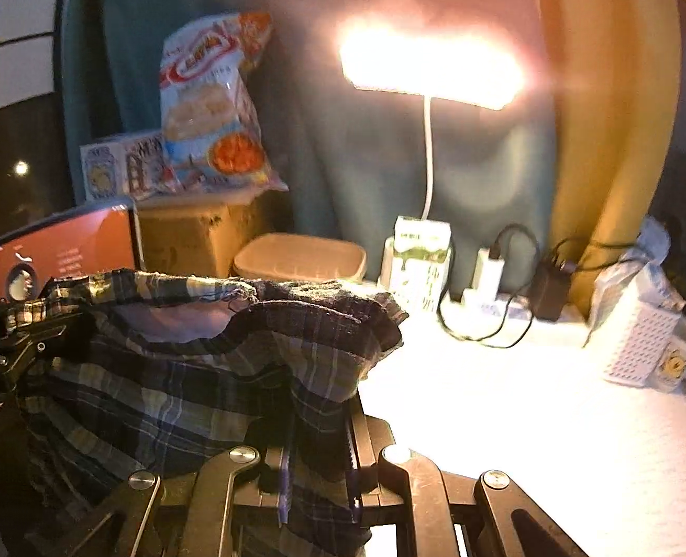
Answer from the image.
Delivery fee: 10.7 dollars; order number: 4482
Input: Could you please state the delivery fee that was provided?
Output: 10.7 dollars
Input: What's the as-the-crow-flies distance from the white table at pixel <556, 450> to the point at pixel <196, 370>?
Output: Looks like 0.309 metres.
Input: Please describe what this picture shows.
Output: A gripper is positioned at a dark plaid cloth beside a brightly lit white table, with a glowing lamp, a carton, charging cables, a cardboard box and a bag of snacks in front of curtains.
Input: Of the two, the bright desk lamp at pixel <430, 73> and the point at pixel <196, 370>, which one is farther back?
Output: The bright desk lamp is the more distant one.
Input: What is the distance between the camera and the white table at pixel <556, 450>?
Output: The white table at pixel <556, 450> sits about 0.221 metres away.
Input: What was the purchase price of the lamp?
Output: The photo does not show what the lamp cost, so I cannot tell.
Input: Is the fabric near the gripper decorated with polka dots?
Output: No, the fabric near the gripper has a plaid pattern.
